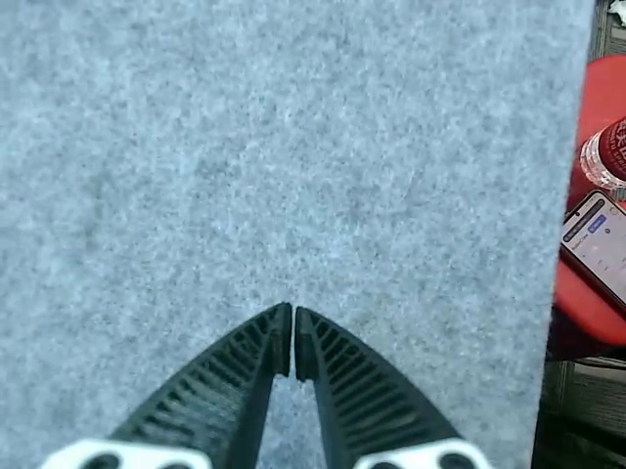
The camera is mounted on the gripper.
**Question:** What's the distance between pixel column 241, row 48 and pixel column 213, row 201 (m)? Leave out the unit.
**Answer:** 0.054

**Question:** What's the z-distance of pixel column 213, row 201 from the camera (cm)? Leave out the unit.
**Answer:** 14.0

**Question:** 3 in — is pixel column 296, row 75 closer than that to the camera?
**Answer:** No

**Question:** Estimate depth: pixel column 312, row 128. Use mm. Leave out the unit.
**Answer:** 145

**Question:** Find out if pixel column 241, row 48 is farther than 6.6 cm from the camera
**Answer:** Yes

